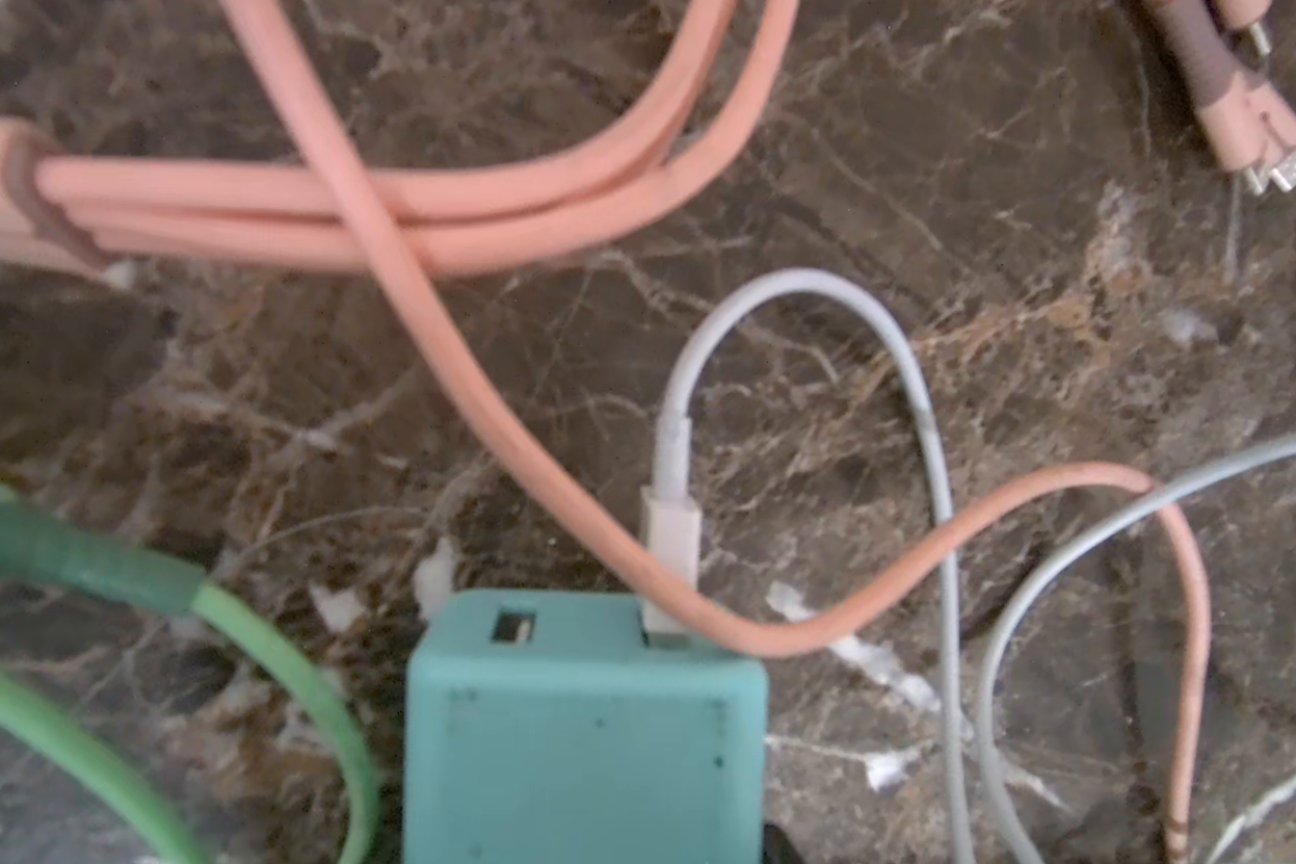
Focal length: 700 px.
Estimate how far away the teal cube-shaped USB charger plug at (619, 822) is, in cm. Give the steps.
Physical size ≈ 3.9 cm
Endpoints: (405, 815), (761, 828)
Size in pixels = √((761 - 405)² + (828 - 815)²) = 356 px
Depth = focal length × physical size / size in pixels = 700 × 3.9 / 356 = 7.7 cm
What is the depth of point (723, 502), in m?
0.110
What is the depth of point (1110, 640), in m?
0.139
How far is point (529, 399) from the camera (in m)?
0.099
